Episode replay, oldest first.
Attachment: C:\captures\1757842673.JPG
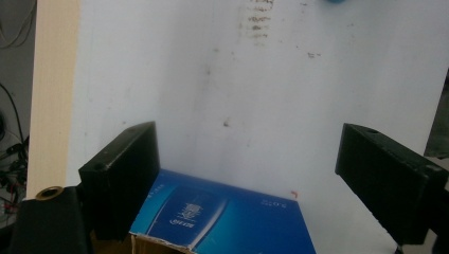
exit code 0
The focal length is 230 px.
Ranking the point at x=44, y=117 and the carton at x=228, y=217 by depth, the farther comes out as the point at x=44, y=117.
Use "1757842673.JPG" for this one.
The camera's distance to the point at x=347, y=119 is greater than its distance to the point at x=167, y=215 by 0.082 meters.
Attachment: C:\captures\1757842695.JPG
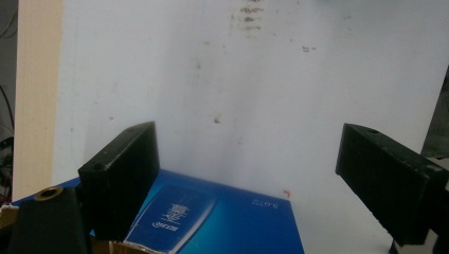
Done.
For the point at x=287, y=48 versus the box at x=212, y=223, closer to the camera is the box at x=212, y=223.
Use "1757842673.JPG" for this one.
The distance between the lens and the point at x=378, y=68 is 0.287 meters.
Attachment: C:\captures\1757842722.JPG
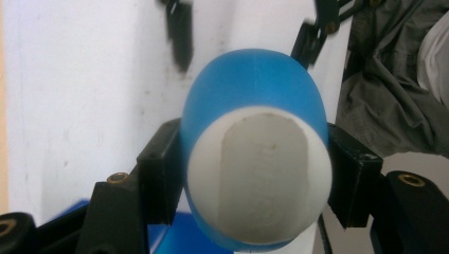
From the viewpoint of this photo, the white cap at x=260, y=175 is 0.064 meters away.
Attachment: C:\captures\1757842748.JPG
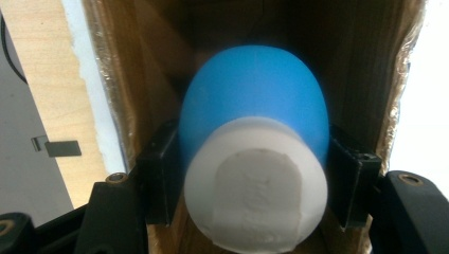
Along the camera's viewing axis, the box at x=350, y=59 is 0.100 meters out.
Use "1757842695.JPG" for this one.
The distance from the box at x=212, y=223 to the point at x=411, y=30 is 0.309 meters.
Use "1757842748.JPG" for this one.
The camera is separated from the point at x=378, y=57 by 0.081 meters.
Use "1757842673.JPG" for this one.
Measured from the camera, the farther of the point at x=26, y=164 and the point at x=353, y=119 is the point at x=26, y=164.
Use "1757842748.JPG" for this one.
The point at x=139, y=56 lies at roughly 0.096 meters from the camera.
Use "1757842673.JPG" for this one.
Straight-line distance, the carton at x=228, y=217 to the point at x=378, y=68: 0.258 meters.
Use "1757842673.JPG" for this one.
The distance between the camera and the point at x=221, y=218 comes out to 0.230 meters.
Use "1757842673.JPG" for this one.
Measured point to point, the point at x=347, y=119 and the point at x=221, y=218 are 0.204 meters apart.
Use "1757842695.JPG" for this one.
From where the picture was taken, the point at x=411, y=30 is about 0.265 meters away.
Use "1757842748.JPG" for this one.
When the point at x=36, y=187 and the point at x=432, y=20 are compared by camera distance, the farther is the point at x=36, y=187.
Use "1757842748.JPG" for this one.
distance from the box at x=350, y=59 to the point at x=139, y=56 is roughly 0.091 meters
